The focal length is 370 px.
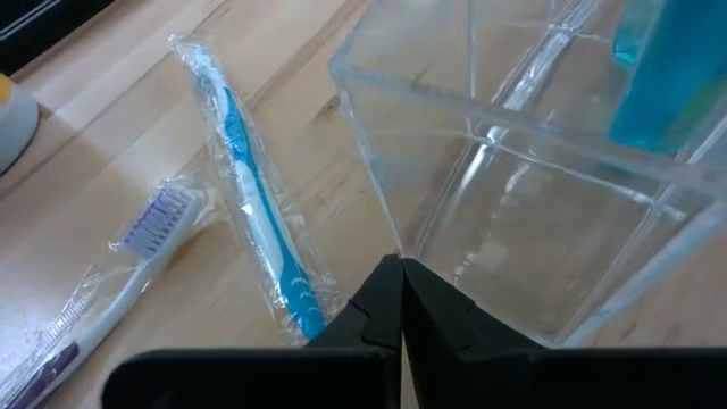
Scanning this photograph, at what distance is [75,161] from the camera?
198 mm

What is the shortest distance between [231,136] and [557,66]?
14.3 cm

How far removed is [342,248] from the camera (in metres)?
0.13

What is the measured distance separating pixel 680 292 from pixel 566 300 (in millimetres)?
29

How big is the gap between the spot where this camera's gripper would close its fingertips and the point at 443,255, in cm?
2.0

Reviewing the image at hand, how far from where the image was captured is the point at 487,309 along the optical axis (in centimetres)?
10.9

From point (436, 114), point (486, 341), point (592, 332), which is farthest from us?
point (436, 114)

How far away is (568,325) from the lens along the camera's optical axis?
10.1 cm

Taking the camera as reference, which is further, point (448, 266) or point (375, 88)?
point (375, 88)

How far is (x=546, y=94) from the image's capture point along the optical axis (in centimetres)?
14.8

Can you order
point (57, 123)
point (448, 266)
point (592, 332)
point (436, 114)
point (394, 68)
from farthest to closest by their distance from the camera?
point (57, 123) → point (394, 68) → point (436, 114) → point (448, 266) → point (592, 332)

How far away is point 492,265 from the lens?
11.5 centimetres

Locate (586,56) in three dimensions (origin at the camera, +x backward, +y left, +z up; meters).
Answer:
(-0.153, -0.092, 0.064)

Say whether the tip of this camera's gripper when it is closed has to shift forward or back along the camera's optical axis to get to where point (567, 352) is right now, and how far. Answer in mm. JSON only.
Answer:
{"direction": "back", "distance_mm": 74}

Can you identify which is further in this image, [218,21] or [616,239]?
[218,21]

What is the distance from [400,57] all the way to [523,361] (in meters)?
0.17

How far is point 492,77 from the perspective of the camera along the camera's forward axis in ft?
0.53

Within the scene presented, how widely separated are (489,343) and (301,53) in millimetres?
189

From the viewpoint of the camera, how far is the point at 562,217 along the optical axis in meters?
0.12

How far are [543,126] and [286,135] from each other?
0.11 m

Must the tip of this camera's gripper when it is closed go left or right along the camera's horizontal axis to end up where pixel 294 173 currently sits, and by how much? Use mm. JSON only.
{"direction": "left", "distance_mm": 41}

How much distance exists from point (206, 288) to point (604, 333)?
0.13 m

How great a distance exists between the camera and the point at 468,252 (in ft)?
0.39

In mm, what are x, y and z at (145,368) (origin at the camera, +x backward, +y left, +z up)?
(-36, 22, -16)

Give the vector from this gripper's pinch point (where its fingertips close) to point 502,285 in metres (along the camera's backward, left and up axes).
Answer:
(-0.002, -0.031, -0.004)

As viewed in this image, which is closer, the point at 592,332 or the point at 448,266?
the point at 592,332

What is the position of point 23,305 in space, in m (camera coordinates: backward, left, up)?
(-0.151, 0.142, -0.040)
